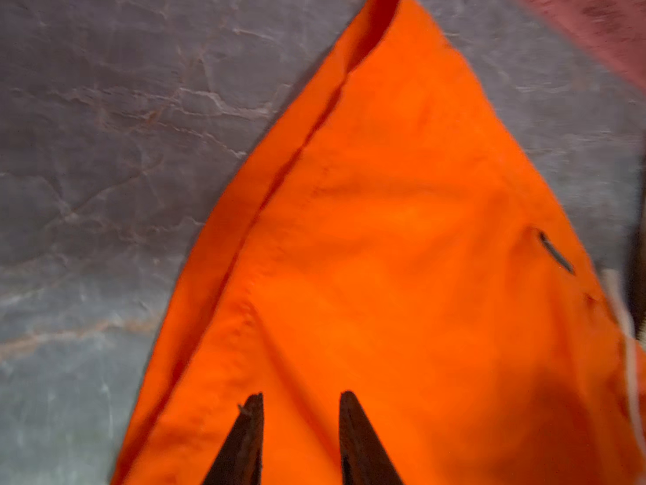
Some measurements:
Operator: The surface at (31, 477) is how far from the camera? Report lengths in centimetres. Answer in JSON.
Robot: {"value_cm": 11.4}
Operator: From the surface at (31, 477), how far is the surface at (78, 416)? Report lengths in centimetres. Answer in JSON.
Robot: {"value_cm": 2.6}
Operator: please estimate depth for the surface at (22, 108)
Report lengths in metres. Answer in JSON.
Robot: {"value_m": 0.111}
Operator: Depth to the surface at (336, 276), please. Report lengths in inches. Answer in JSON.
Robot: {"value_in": 6.7}
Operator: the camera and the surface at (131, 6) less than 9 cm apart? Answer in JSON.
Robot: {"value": false}
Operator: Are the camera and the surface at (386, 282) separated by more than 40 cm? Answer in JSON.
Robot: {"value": false}
